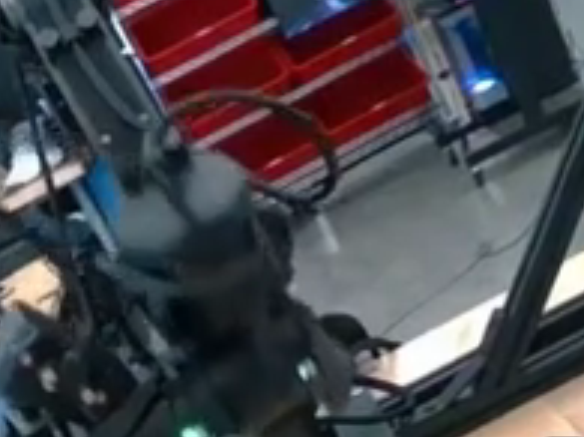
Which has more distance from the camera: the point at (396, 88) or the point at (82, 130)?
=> The point at (396, 88).
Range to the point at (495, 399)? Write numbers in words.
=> Sixty-five centimetres.
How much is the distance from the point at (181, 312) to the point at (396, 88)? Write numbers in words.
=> Four hundred twenty-two centimetres.
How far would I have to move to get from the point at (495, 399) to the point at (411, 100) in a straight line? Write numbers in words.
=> Four hundred centimetres.
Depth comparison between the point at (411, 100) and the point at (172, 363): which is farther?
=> The point at (411, 100).
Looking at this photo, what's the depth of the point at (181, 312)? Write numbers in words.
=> Forty-three centimetres.
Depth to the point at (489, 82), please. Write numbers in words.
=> Four hundred twenty-three centimetres.
